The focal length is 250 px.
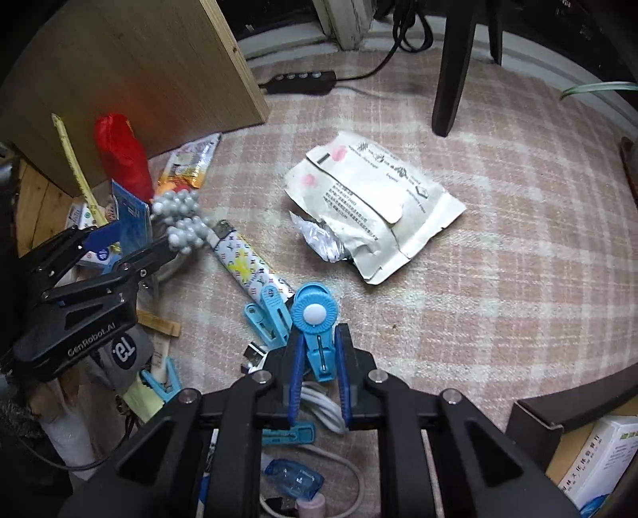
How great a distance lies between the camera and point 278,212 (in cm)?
17.5

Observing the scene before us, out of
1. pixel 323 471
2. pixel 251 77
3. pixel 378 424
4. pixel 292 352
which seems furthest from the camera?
pixel 251 77

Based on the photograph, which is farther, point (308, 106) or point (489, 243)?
point (308, 106)

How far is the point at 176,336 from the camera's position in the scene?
17.9cm

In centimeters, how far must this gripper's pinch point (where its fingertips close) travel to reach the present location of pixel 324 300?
2.5

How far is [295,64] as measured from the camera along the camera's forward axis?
21.0 centimetres

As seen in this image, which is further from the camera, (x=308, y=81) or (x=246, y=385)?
(x=308, y=81)

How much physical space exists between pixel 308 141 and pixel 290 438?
21.5 centimetres

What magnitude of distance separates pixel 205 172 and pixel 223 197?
0.144ft

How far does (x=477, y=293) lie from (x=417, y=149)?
10.7 centimetres

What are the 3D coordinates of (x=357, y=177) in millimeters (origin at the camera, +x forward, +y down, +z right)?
(146, -54, 25)

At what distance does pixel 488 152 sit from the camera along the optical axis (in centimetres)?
13.7

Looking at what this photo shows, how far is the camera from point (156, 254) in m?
0.14

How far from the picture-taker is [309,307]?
11.3 cm

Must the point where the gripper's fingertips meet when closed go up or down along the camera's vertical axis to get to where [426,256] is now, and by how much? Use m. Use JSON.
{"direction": "up", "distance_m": 0.042}

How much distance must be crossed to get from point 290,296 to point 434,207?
0.349 feet

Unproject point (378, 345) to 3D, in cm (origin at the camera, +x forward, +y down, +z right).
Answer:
(13.8, 4.8, 3.6)

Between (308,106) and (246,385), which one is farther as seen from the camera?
(308,106)

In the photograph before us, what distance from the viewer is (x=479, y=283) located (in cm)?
12.7

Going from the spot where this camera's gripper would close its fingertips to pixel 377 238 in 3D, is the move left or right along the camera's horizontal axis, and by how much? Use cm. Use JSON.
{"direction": "right", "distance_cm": 3.3}

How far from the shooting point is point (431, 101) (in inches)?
6.18

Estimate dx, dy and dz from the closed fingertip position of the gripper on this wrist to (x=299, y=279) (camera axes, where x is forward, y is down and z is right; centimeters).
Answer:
(3.1, -2.7, -1.2)

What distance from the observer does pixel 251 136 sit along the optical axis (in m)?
0.20

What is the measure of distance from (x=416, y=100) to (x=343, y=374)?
0.21 m

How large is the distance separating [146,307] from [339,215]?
0.20m

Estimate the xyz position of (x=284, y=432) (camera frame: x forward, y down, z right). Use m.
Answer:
(0.128, 0.105, -0.020)

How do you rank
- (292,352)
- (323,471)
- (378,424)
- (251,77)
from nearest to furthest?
(378,424) → (292,352) → (323,471) → (251,77)
